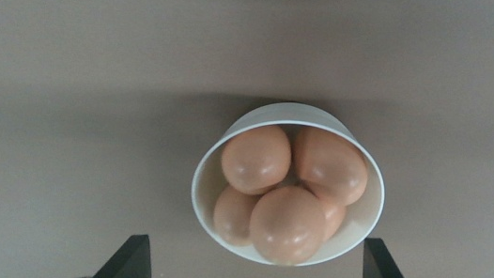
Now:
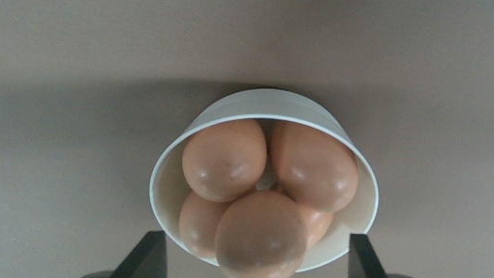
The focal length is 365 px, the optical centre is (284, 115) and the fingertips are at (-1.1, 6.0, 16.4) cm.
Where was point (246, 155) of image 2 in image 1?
[275, 155]
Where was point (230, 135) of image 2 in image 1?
[261, 138]
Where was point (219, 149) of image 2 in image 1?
[253, 149]
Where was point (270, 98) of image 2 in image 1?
[292, 109]
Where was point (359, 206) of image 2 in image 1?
[367, 204]
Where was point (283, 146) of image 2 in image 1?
[304, 149]
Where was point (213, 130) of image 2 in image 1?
[247, 134]
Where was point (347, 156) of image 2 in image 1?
[359, 157]
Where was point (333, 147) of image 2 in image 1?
[347, 150]
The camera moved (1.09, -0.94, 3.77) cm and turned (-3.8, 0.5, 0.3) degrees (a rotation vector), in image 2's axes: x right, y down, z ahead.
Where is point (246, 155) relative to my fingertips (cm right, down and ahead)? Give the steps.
Same point in image 1: (275, 155)
Lens distortion: small
Without the rotation = (275, 155) rotated by (3.8, -0.5, -0.3) degrees = (272, 131)
Shift in x = 272 - 246 = 26 px
Pixels from centre = 272 - 284 = -12 px
Depth = (focal length · move right - pixels from centre · move ahead) / shift = (365 · 1.09 - (-12) · 3.77) / 26 = (397.85 - (-45.24)) / 26 = 443.09 / 26 = 17.0 cm
Right of the camera = (x - centre x) · depth / focal length = (246 - 284) · 17.0 / 365 = -1.8 cm
Down from the camera = (y - centre y) · depth / focal length = (155 - 115) · 17.0 / 365 = 1.9 cm
Offset = (right, down, depth) - fingertips = (-1.8, 1.9, 17.0) - (-1.1, 6.0, 16.4) = (-0.7, -4.1, 0.6) cm
Between the fingers? no
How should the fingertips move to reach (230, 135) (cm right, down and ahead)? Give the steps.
Same point in image 1: (261, 138)
Lens distortion: small
Without the rotation = (261, 138) rotated by (3.8, -0.5, -0.3) degrees = (258, 114)
Shift in x = 258 - 230 = 28 px
Pixels from centre = 258 - 284 = -26 px
Depth = (focal length · move right - pixels from centre · move ahead) / shift = (365 · 1.09 - (-26) · 3.77) / 28 = (397.85 - (-98.02)) / 28 = 495.87 / 28 = 17.7 cm
Right of the camera = (x - centre x) · depth / focal length = (230 - 284) · 17.7 / 365 = -2.6 cm
Down from the camera = (y - centre y) · depth / focal length = (135 - 115) · 17.7 / 365 = 1.0 cm
Offset = (right, down, depth) - fingertips = (-2.6, 1.0, 17.7) - (-1.1, 6.0, 16.4) = (-1.5, -5.0, 1.3) cm
Between the fingers? no
